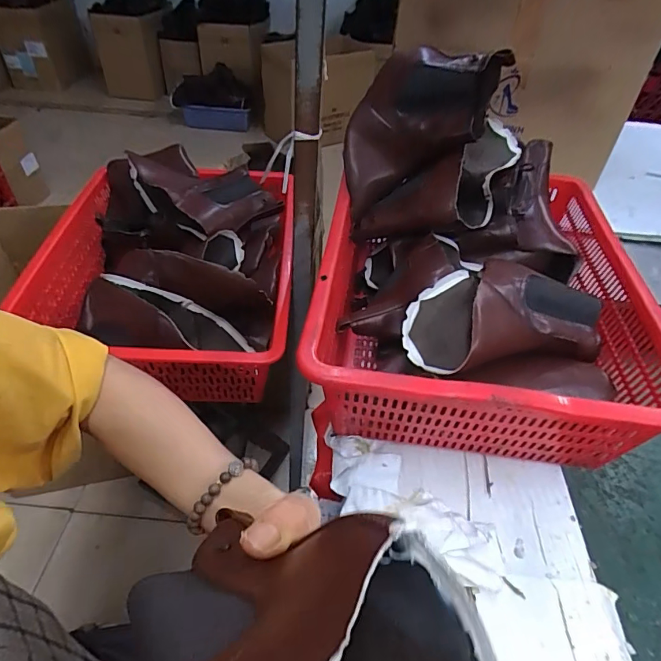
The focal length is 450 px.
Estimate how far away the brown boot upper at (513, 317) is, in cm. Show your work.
Endpoints: (401, 325), (601, 304)
Physical size ≈ 22.1 cm
Apparent size = √((601 - 401)² + (325 - 304)²) = 201 px
Depth = focal length · physical size / apparent size = 450 · 22.1 / 201 = 49.5 cm
